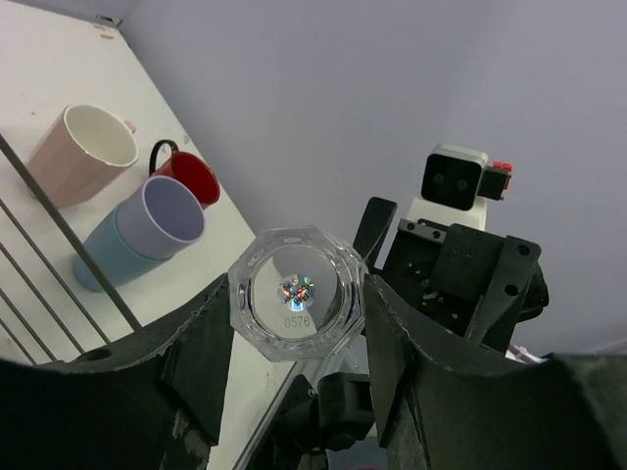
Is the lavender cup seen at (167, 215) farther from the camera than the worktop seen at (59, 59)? No
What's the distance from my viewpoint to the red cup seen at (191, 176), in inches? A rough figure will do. 23 in
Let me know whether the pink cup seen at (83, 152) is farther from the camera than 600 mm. No
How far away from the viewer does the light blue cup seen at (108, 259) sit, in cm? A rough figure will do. 40 cm
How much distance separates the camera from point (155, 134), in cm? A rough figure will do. 67 cm
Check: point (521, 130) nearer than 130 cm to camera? Yes
